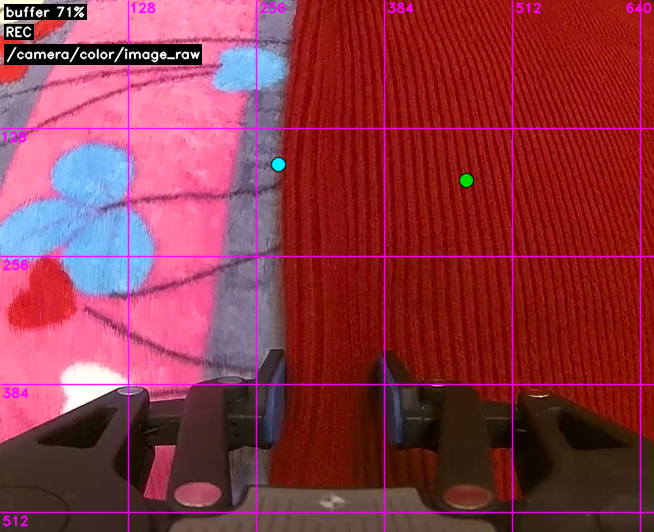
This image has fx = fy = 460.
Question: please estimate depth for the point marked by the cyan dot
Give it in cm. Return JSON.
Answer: {"value_cm": 19.5}

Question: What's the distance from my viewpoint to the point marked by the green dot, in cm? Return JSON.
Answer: {"value_cm": 19.1}

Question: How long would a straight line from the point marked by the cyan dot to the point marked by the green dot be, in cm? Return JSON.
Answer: {"value_cm": 8.2}

